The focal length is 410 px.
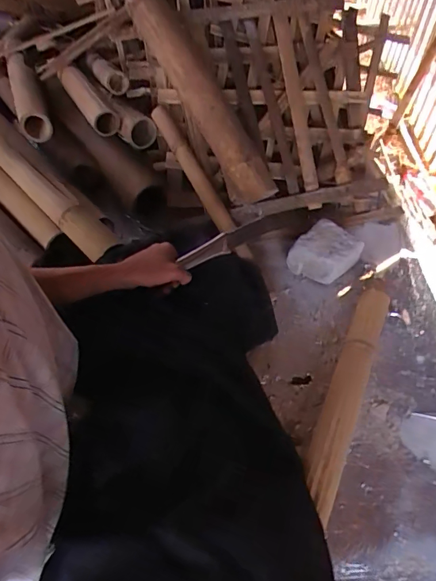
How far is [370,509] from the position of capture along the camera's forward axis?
696 millimetres

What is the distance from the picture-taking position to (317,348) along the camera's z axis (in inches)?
33.66

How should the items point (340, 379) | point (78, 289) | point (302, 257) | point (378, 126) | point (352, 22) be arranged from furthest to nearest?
point (378, 126)
point (352, 22)
point (302, 257)
point (340, 379)
point (78, 289)

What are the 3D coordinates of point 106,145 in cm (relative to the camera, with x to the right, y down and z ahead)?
(-26.9, -34.8, 99.4)

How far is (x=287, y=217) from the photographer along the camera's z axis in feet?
3.192

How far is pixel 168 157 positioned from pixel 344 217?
0.458 meters

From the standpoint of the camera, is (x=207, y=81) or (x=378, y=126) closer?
(x=207, y=81)

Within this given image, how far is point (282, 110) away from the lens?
3.279ft

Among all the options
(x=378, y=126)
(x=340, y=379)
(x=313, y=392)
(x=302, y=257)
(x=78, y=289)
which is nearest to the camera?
(x=78, y=289)

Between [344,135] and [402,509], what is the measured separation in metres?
0.828

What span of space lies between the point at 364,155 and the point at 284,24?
1.214 feet

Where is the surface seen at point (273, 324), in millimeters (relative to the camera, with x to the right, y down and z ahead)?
(117, 71, 870)

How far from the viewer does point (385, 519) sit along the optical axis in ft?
2.248

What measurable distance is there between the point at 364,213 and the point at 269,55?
0.449m

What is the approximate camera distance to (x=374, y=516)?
27.13 inches

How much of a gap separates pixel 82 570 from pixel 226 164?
29.54 inches

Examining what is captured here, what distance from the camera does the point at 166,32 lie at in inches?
33.85

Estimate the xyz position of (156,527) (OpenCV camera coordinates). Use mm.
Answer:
(-73, 280, 488)

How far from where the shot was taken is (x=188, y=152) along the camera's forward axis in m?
0.935

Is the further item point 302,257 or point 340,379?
point 302,257

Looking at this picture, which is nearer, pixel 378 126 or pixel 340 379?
pixel 340 379

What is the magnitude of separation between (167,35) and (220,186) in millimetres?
327

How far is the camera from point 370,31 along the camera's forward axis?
1.107 m
